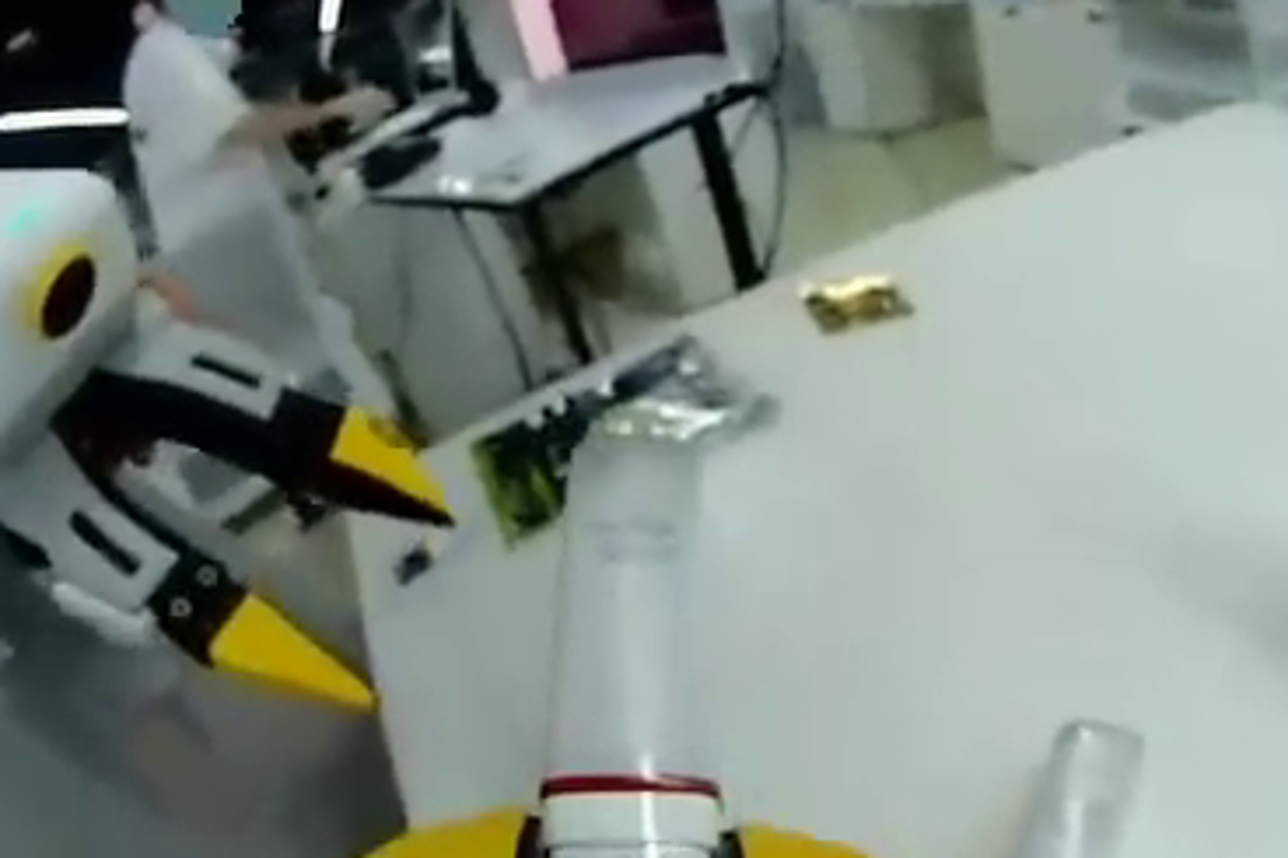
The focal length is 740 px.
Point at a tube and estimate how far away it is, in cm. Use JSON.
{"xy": [635, 800], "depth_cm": 10.3}
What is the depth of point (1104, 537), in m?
0.26
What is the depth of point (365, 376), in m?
1.40
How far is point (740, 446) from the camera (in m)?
0.38
